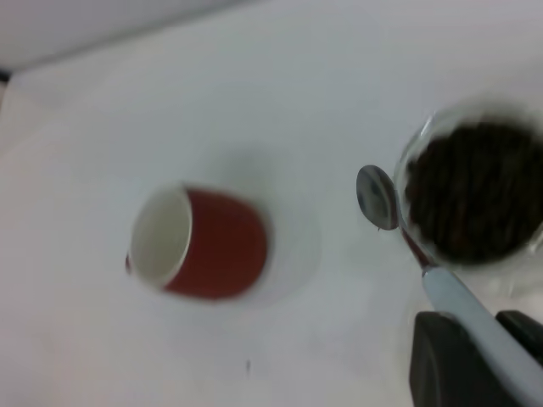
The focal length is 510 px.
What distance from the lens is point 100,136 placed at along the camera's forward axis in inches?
26.52

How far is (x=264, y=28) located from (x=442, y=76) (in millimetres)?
203

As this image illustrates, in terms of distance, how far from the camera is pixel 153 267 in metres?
0.415

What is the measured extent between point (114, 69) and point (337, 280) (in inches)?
17.79

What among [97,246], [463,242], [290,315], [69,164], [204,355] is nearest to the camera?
[463,242]

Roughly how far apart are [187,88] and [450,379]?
51.9cm

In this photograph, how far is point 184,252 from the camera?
380mm

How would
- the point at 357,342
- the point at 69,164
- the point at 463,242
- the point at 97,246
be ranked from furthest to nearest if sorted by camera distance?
1. the point at 69,164
2. the point at 97,246
3. the point at 357,342
4. the point at 463,242

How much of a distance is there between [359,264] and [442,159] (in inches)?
4.97

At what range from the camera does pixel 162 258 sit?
0.419 m

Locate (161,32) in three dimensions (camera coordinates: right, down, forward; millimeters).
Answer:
(-128, -212, 626)

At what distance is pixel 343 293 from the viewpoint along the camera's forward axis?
0.389m

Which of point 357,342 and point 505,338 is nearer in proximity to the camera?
point 505,338

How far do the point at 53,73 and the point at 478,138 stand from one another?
714mm

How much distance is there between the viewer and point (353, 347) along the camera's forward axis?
1.231 feet

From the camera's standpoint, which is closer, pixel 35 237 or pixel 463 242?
pixel 463 242

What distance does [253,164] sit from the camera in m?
0.478

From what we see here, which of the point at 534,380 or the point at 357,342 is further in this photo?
the point at 357,342

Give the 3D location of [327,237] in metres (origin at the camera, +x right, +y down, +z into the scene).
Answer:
(0.047, 0.023, 0.408)

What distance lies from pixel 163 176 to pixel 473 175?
0.369 metres

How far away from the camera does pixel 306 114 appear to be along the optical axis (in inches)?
17.61

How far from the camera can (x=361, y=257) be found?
38.5 centimetres

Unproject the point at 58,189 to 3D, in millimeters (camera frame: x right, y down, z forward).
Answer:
(-288, -26, 719)
